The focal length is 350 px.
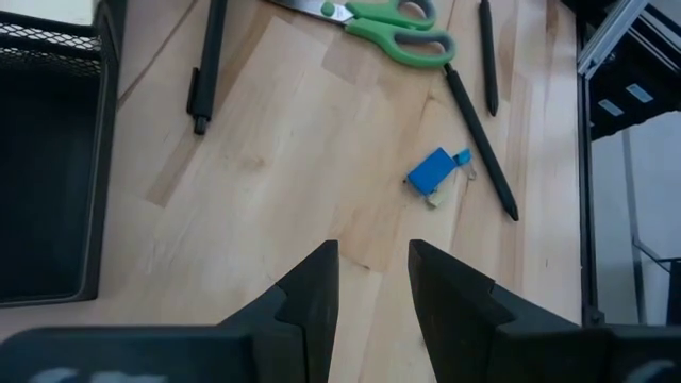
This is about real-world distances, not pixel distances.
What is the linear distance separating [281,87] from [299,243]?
10.4 cm

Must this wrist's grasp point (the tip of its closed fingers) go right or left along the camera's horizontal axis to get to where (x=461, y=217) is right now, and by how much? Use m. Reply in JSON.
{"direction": "right", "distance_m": 0.079}

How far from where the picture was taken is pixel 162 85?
195mm

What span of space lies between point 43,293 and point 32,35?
10.6 centimetres

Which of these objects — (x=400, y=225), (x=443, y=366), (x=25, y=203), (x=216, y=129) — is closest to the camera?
(x=443, y=366)

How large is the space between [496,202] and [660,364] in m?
0.26

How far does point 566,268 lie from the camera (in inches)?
11.49

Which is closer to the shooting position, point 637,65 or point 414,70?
point 414,70

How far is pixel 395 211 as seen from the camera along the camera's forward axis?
23.6 cm

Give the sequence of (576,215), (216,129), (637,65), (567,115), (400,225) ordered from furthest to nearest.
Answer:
(637,65) → (567,115) → (576,215) → (400,225) → (216,129)

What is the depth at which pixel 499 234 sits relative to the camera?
27.1 centimetres

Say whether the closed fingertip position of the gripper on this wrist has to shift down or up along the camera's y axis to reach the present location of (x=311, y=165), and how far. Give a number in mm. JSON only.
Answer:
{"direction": "up", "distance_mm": 38}

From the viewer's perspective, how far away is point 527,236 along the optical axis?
28.3 cm

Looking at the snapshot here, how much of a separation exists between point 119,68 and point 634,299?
236.4cm

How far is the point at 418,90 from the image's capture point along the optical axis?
11.07 inches

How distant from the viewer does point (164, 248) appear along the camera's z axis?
0.562 ft

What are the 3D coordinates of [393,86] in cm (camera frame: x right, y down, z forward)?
(3.9, -8.5, 27.1)

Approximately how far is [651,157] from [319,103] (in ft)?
9.76

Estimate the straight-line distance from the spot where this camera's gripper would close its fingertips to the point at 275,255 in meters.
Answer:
0.10

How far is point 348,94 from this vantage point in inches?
9.83

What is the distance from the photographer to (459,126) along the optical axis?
289 mm

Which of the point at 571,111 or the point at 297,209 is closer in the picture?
the point at 297,209

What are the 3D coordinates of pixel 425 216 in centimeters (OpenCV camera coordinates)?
(5.8, 1.6, 24.5)

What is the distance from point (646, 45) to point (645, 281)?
1976 mm

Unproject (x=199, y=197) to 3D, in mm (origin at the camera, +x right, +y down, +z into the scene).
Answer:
(-78, 1, 185)

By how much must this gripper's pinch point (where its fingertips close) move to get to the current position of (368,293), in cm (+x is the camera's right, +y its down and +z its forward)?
(0.5, 4.1, 10.1)

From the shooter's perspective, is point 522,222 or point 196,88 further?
point 522,222
